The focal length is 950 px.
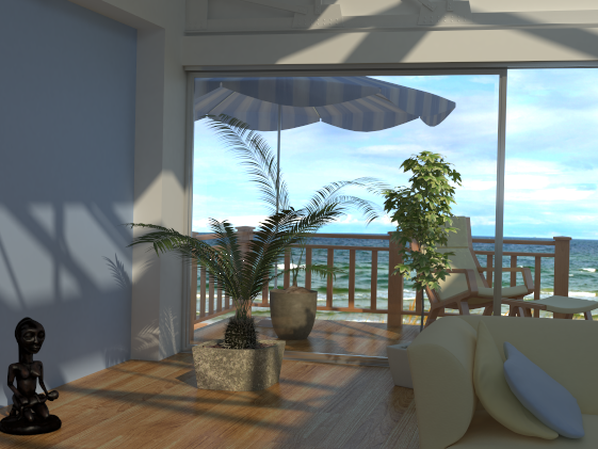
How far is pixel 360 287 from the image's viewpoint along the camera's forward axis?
20.9ft

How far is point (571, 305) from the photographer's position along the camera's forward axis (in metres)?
6.59

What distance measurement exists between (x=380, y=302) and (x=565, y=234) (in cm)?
668

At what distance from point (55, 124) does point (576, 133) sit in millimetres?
8574

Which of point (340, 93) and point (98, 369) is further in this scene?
point (340, 93)

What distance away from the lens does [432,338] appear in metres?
3.19

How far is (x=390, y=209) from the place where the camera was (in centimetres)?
575

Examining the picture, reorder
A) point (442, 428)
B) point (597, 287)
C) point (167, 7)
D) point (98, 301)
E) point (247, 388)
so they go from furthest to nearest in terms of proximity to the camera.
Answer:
point (597, 287), point (167, 7), point (98, 301), point (247, 388), point (442, 428)

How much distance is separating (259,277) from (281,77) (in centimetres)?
164

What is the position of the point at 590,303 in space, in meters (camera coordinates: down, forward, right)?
(0.55, 6.61, 2.04)

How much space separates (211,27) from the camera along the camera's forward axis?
6512mm

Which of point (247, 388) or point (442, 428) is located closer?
point (442, 428)

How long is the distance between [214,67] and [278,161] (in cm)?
78

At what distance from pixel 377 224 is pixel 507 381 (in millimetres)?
3305

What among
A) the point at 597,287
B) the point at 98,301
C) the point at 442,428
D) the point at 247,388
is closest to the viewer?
the point at 442,428

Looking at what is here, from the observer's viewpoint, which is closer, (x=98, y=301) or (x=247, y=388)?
(x=247, y=388)

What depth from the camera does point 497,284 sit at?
611 cm

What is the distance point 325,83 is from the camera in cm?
639

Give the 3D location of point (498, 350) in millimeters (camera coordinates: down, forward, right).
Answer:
(459, 3451, 727)

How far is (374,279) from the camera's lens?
634 cm

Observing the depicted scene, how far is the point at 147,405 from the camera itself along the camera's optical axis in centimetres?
498

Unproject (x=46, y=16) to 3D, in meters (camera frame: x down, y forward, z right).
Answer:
(-1.13, 5.15, -1.38)

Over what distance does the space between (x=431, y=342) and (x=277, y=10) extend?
12.6ft
